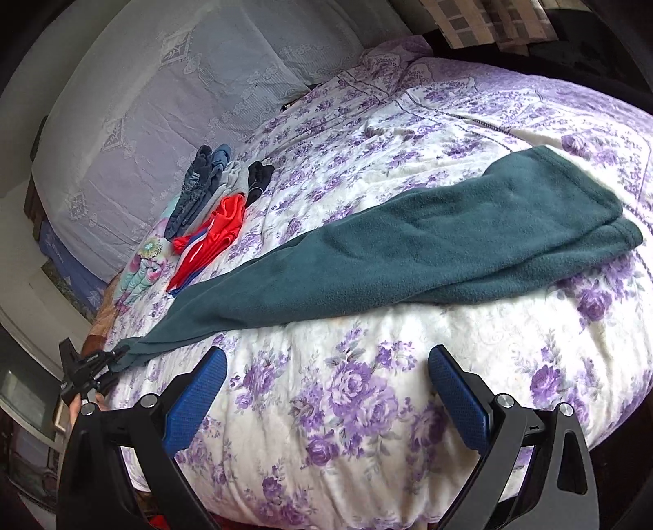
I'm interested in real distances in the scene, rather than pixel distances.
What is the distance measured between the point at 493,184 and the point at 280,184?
41.4 centimetres

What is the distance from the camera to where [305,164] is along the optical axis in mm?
463

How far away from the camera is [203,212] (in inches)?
20.62

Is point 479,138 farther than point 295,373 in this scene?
Yes

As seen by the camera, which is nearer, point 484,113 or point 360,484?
point 360,484

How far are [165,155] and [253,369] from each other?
3.305 feet

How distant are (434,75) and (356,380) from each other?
0.689m

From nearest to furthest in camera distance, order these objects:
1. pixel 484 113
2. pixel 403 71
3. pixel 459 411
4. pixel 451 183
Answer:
pixel 459 411
pixel 451 183
pixel 484 113
pixel 403 71

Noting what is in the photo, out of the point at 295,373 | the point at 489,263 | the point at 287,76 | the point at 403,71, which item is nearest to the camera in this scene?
the point at 489,263

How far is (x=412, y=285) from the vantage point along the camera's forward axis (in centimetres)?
12.8

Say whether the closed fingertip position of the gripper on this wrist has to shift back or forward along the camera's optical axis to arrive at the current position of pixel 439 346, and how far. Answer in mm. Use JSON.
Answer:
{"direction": "back", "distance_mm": 27}

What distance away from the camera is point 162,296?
507 mm

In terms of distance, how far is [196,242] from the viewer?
47.8cm

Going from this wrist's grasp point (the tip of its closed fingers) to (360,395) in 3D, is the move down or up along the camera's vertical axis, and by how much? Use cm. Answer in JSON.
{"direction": "down", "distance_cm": 2.4}

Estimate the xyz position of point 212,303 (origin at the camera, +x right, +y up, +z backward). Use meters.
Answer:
(-0.124, -0.027, -0.247)

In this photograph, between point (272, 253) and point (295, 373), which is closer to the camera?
point (295, 373)

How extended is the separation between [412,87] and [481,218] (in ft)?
1.937

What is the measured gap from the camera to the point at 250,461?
129mm

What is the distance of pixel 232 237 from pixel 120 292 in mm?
684

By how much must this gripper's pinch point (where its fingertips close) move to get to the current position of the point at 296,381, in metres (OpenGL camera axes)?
(-0.021, -0.030, -0.020)

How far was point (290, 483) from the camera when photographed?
10.8 cm

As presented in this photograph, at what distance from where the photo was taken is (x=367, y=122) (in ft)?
1.409

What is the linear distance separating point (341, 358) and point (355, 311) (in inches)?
1.17

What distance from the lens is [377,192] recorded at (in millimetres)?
244

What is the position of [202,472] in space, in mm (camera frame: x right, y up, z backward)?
(-102, -158, -138)

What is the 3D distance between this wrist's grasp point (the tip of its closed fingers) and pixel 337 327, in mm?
29

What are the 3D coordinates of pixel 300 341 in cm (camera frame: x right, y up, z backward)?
(-1.9, -4.4, -17.0)
